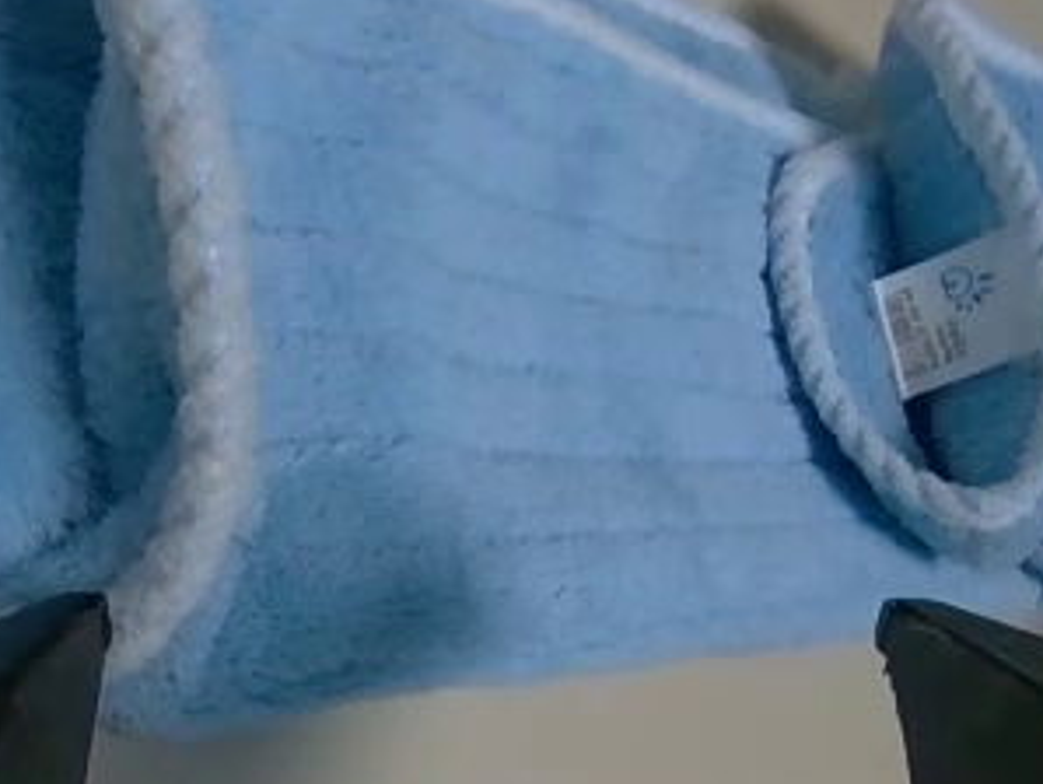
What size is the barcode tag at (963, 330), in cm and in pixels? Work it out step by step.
True size ≈ 2.1 cm
Edges: (937, 261), (979, 372)
Size in pixels = sqrt((979 - 937)^2 + (372 - 261)^2) = 119 px
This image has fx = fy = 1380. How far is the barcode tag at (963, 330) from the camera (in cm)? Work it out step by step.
Depth = focal length * true size / size in pixels = 1380 * 2.1 / 119 = 24.4 cm
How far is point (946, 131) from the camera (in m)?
0.237
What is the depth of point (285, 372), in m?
0.147
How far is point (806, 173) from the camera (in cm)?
23.6
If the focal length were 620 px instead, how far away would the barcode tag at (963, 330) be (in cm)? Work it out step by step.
Depth = focal length * true size / size in pixels = 620 * 2.1 / 119 = 10.9 cm
